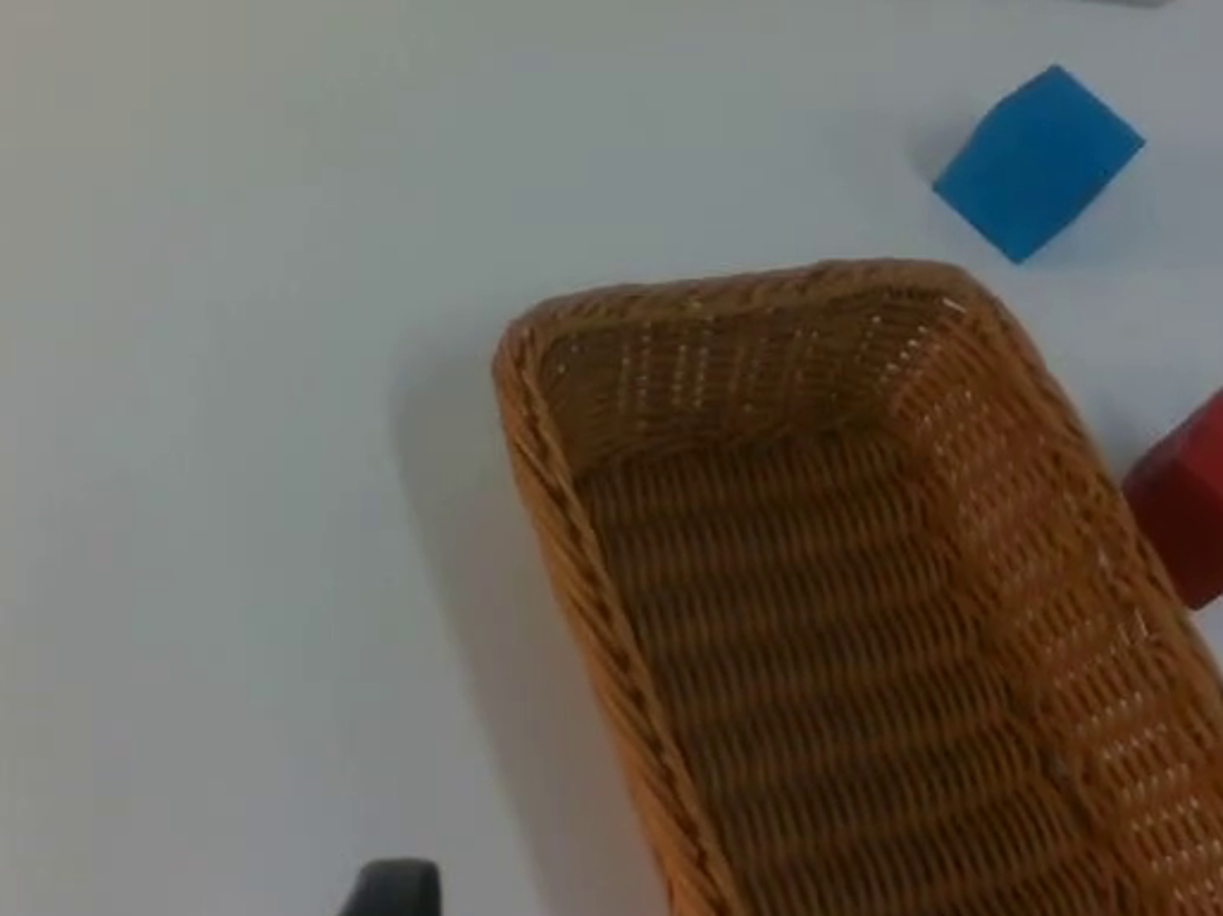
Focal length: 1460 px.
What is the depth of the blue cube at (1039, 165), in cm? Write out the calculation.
Actual size ≈ 5.2 cm
Edge pixels: (988, 118), (1084, 206)
Apparent size = √((1084 − 988)² + (206 − 118)²) = 130 px
Depth = focal length × actual size / apparent size = 1460 × 5.2 / 130 = 58.4 cm
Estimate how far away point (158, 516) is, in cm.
46.0
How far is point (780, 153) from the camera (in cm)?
61.7
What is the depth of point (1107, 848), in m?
0.472
